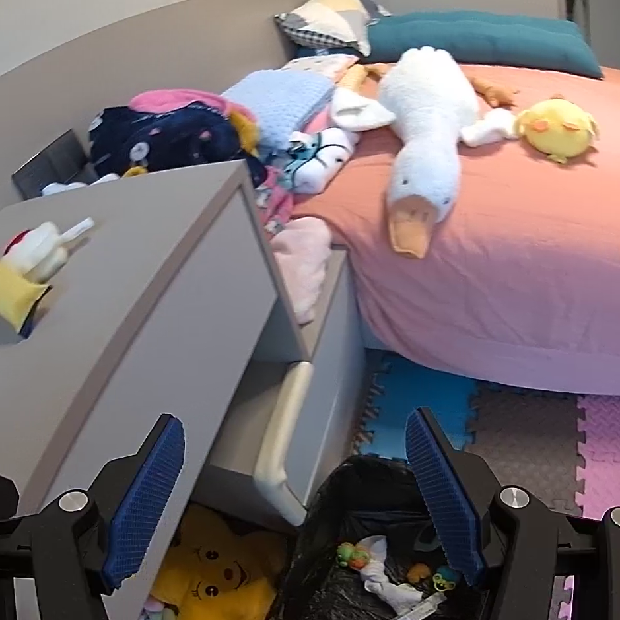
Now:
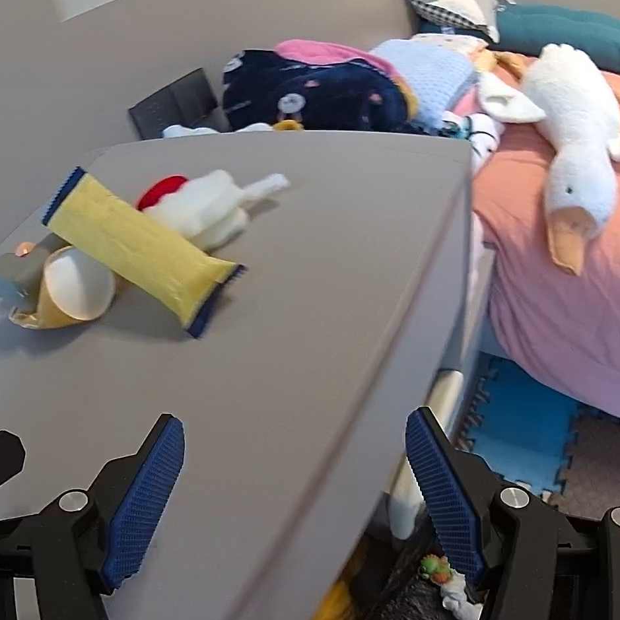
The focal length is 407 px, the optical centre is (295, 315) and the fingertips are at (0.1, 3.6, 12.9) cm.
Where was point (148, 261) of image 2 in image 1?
out of view
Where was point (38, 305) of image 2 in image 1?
out of view
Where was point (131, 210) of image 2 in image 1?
out of view
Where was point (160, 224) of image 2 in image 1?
[6, 267]
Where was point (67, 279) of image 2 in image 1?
out of view
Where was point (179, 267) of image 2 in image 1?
[12, 293]
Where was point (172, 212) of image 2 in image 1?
[13, 257]
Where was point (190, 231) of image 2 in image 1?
[25, 269]
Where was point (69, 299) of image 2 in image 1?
out of view
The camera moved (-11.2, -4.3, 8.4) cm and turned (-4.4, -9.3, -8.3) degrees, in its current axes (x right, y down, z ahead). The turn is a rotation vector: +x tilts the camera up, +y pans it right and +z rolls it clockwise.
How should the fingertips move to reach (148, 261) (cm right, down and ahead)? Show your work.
Match in image 1: out of view, so can't triangulate
Depth ~ 21.5 cm
Right of the camera ~ -8.2 cm
Down from the camera ~ -3.1 cm
Offset = (right, down, depth) - fingertips = (-8.2, -3.1, 21.5) - (0.1, 3.6, 12.9) = (-8.3, -6.7, 8.6) cm
If I closed now, would that point be between the fingertips? no
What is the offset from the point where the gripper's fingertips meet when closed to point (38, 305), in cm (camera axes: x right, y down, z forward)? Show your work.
Match in image 1: out of view, so can't triangulate
Depth ~ 22.8 cm
Right of the camera ~ -16.8 cm
Down from the camera ~ -0.7 cm
Offset = (right, down, depth) - fingertips = (-16.8, -0.7, 22.8) - (0.1, 3.6, 12.9) = (-16.9, -4.3, 9.9) cm
If I closed now, would that point be between the fingertips? no
